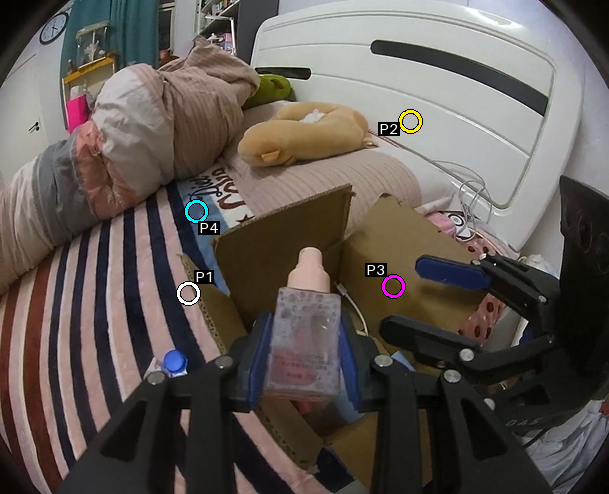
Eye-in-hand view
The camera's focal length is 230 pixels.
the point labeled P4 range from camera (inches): 18
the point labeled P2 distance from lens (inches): 20
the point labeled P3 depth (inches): 8
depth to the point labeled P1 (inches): 13
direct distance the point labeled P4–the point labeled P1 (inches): 9
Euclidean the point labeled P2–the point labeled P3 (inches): 21
